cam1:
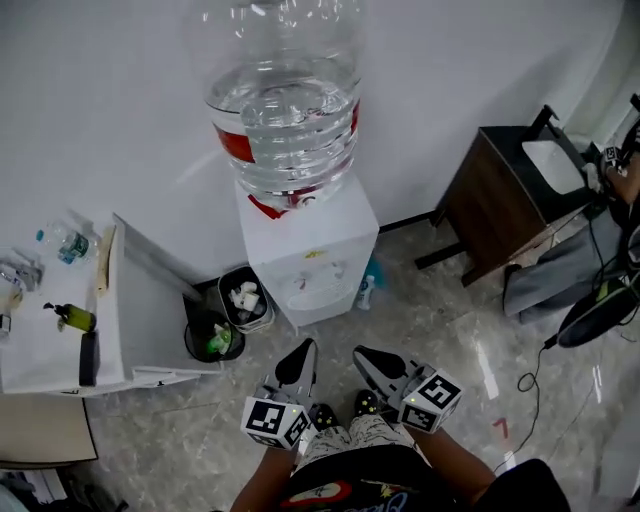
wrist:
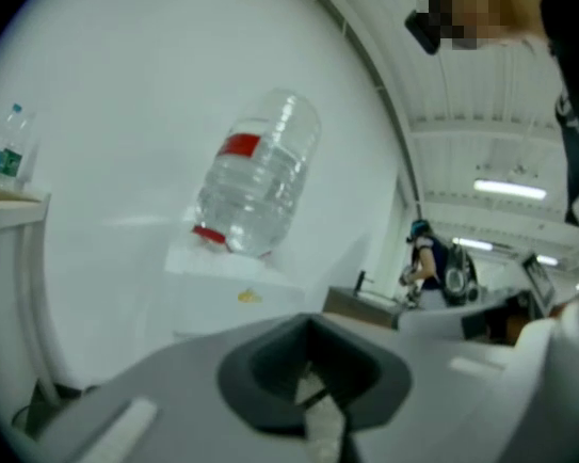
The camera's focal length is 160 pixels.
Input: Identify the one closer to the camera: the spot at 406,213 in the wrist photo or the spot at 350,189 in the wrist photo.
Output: the spot at 350,189 in the wrist photo
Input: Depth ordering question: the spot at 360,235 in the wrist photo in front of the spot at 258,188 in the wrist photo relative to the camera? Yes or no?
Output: no
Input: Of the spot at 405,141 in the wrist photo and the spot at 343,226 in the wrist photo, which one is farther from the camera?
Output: the spot at 405,141 in the wrist photo
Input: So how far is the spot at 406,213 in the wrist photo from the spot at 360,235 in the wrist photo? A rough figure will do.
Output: 297 centimeters
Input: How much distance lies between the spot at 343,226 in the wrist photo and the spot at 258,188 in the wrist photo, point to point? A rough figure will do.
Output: 88 centimeters
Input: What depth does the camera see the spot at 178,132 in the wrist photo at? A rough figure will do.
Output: 42 centimeters
